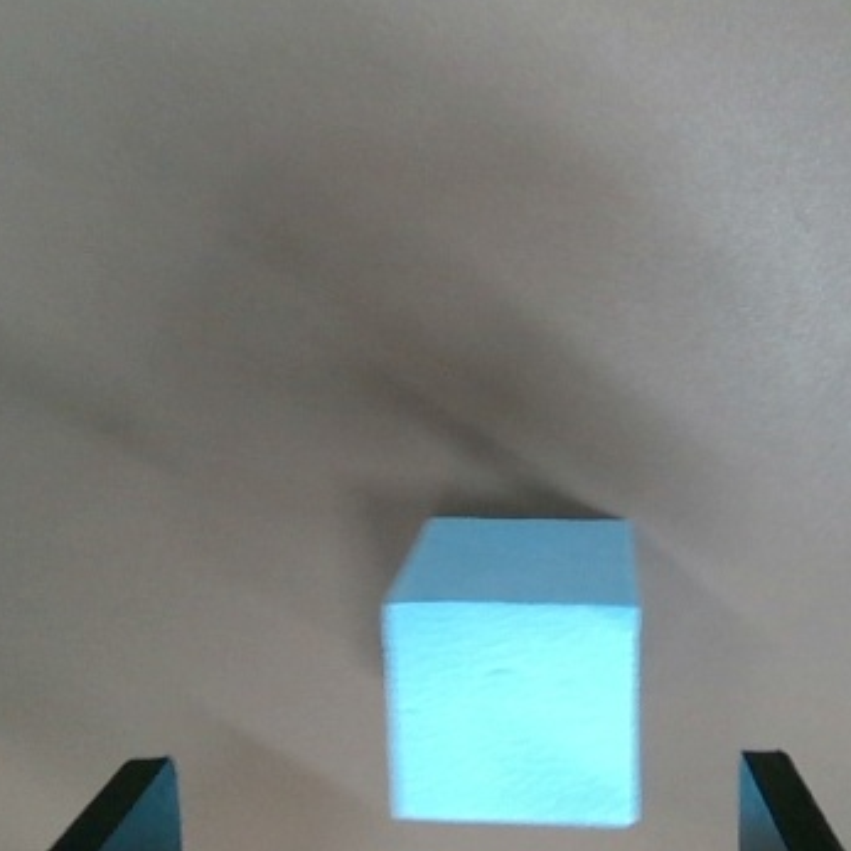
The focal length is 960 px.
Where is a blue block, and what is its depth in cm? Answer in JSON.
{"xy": [512, 616], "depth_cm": 22.4}
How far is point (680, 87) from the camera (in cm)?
24.4
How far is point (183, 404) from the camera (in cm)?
27.5
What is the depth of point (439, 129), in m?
0.25
